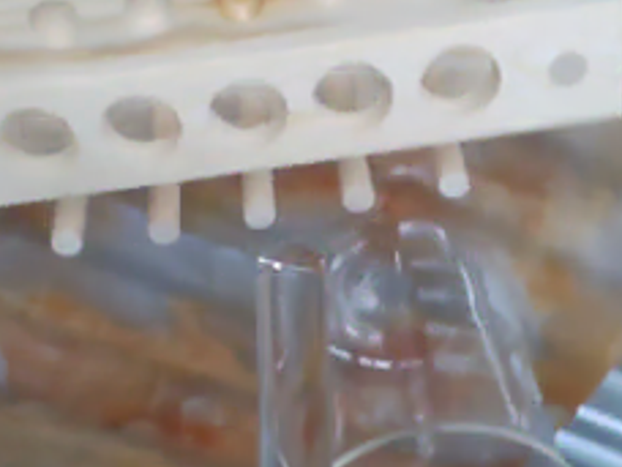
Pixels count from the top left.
The point at (293, 72): more than 29 inches from the lens or not? Return a boolean.
Answer:
False
Quick one: depth of the point at (388, 214)? I need it in inches. Round it.
Answer:
About 18 inches.
Quick sanity check: the point at (159, 380) more than 10 inches out from the camera? Return a boolean.
Answer:
True
Is the point at (118, 405) located more distant from the camera compared to the point at (454, 36)? Return a boolean.
Answer:
True
